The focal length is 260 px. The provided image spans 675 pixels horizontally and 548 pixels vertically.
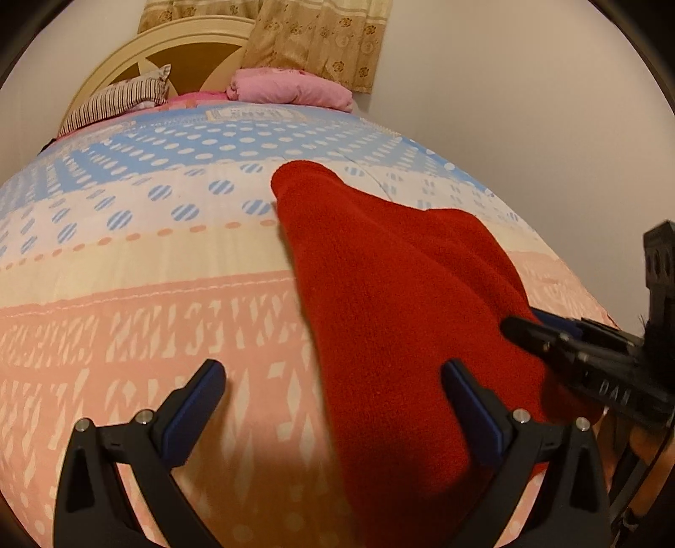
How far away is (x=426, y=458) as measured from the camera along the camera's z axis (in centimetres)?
7.4

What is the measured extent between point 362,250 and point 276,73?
1275 mm

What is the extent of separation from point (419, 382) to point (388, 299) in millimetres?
41

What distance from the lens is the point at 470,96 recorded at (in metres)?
1.156

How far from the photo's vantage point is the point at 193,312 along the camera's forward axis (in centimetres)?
14.5

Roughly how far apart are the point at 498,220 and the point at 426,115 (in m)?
1.708

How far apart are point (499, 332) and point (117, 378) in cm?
22.4

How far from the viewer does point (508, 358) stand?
119mm

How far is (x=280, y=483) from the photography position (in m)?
0.091

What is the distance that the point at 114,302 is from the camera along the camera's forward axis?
13.2 cm

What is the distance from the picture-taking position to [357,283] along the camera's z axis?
124 millimetres

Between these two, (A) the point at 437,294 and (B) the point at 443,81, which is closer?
(A) the point at 437,294

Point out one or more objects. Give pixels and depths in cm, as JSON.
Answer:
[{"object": "red knitted garment", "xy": [392, 304], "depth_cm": 11.7}, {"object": "patterned bedspread", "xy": [147, 269], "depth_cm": 15.8}]

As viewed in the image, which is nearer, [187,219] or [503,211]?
[187,219]

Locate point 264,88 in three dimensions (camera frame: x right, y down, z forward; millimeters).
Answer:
(-271, -826, 809)

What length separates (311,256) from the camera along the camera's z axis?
0.478ft

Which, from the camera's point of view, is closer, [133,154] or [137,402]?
[137,402]

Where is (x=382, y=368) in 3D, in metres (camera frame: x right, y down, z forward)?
(0.021, 0.032, 0.100)
